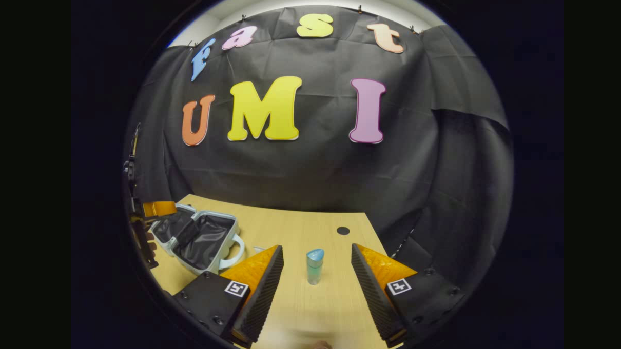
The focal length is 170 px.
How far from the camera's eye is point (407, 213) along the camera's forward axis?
2.488 ft

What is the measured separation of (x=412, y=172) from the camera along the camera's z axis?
684mm

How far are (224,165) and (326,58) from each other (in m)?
0.755

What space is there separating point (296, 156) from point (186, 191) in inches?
31.74

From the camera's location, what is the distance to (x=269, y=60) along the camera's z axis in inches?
22.01

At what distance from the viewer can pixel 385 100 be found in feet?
1.901

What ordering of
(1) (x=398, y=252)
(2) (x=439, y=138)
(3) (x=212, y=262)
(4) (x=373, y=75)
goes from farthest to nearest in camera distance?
(1) (x=398, y=252) → (2) (x=439, y=138) → (4) (x=373, y=75) → (3) (x=212, y=262)

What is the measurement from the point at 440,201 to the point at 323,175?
657mm

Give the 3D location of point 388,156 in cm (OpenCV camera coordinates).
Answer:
(35.5, -9.4, 67.0)

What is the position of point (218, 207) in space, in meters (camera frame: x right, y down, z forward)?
(-0.486, 0.194, 0.735)

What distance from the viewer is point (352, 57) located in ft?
1.754

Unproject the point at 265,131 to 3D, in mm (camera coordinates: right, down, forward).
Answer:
(-193, -207, 648)

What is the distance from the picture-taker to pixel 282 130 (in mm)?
639

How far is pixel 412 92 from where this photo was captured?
1.898 feet

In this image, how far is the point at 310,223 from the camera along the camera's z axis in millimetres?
668

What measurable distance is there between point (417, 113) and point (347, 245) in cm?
75.2

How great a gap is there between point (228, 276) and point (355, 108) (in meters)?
0.681

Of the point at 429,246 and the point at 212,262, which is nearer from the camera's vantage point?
the point at 212,262

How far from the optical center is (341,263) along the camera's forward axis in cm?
44.5

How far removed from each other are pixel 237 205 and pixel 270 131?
0.461 metres

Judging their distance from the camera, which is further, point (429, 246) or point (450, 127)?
point (429, 246)

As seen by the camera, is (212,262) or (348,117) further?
(348,117)

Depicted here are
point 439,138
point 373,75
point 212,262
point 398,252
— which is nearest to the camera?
point 212,262
